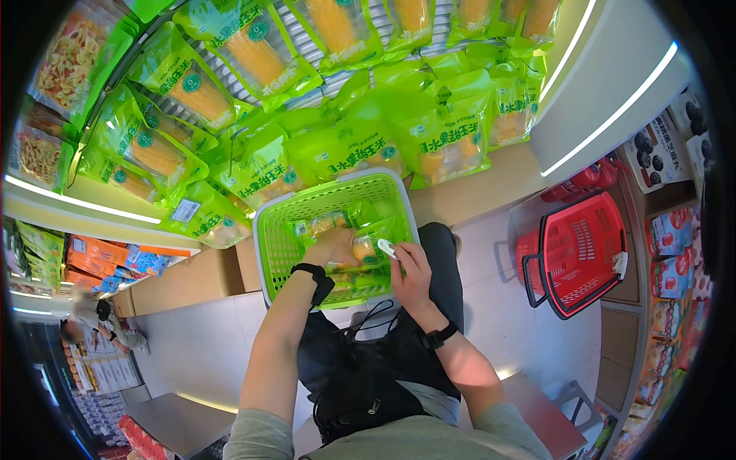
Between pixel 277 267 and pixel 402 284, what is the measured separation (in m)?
0.350

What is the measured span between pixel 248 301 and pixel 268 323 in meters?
1.105

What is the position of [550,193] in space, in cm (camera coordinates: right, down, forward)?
(96.3, -14.2, 92.0)

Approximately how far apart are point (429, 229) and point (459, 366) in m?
0.338

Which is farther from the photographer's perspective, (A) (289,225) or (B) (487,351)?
(B) (487,351)

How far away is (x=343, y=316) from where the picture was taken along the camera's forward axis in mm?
1039

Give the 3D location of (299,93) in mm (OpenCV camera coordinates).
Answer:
(-116, -235, 374)

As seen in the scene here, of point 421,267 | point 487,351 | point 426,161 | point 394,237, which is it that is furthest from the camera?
point 487,351

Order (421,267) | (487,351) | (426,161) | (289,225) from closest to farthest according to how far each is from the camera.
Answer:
(421,267) < (426,161) < (289,225) < (487,351)

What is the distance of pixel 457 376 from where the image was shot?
35.1 centimetres

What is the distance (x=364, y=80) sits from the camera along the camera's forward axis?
1.447 ft

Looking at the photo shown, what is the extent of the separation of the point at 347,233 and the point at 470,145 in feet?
1.165

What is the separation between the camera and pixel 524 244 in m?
0.844

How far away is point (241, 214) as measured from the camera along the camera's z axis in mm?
589

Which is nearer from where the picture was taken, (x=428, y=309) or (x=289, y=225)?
(x=428, y=309)

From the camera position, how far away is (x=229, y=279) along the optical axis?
81.5 centimetres

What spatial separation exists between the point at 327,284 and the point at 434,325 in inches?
9.37

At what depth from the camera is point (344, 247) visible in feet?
1.806

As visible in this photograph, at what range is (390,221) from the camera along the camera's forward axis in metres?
0.602

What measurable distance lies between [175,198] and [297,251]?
1.310ft

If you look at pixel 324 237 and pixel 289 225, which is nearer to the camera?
pixel 324 237

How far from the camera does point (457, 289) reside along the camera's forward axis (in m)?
0.522

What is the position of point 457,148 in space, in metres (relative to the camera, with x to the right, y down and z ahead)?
(0.206, -0.160, 0.468)
